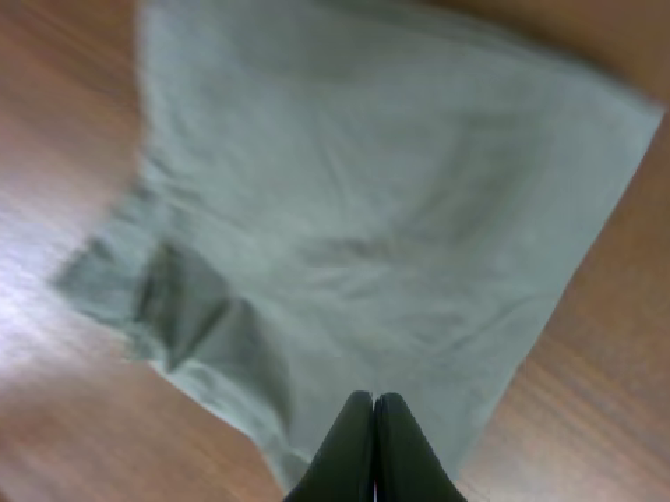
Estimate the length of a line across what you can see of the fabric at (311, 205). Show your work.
Real size ~ 30.0 cm
Edges: (146, 111), (538, 335)
Size in the image = sqrt((538 - 146)**2 + (335 - 111)**2) = 451 px
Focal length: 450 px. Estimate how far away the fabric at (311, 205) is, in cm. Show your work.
Depth = focal length * real size / size in the image = 450 * 30.0 / 451 = 29.9 cm
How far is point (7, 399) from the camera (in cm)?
32.1
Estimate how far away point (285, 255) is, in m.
0.298
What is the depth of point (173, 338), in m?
0.303
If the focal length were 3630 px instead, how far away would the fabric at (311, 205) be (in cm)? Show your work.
Depth = focal length * real size / size in the image = 3630 * 30.0 / 451 = 241.5 cm
